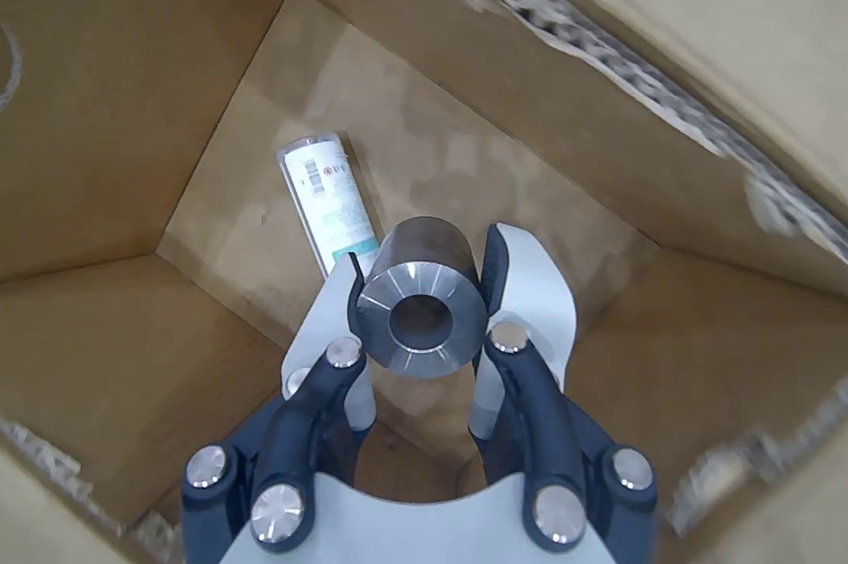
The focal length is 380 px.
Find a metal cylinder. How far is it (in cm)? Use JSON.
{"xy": [421, 308], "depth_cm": 10.4}
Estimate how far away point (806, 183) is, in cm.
8.3
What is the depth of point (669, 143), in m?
0.104
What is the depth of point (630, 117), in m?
0.105
